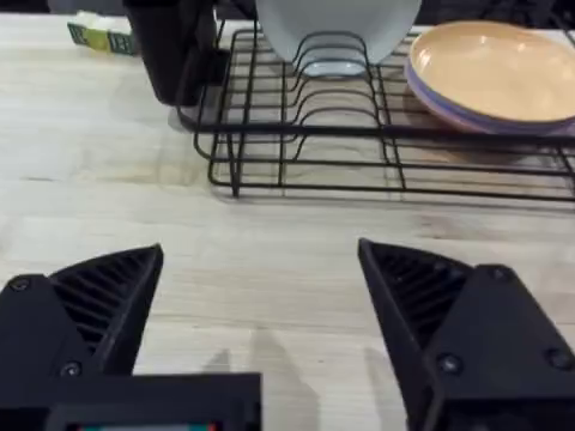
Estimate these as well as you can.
| point <419, 53> depth (inches) | 18.6 |
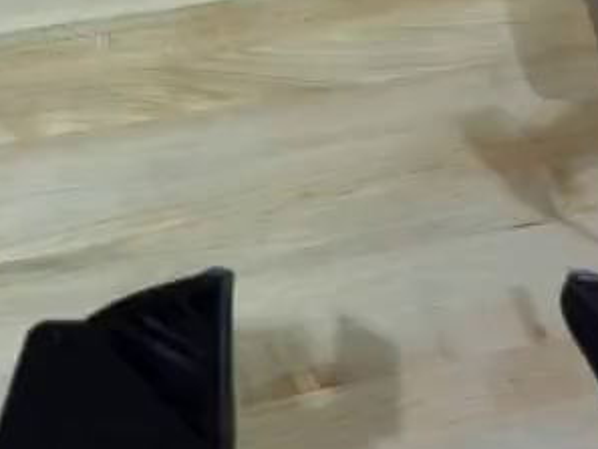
| point <103, 294> depth (inches) | 20.9 |
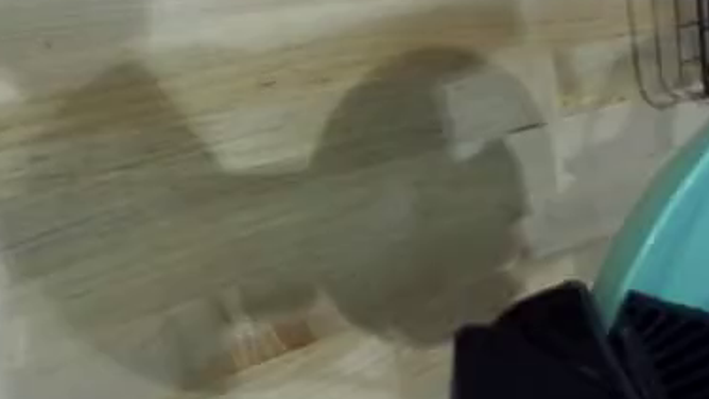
| point <416, 371> depth (inches) | 17.1 |
